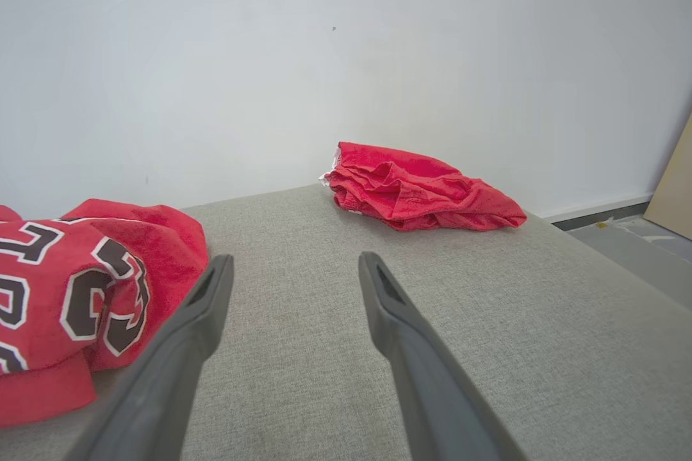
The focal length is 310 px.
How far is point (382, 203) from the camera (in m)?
0.288
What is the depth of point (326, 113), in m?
0.571
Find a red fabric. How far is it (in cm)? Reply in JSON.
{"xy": [32, 312], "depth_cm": 15.0}
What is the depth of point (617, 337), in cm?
19.1
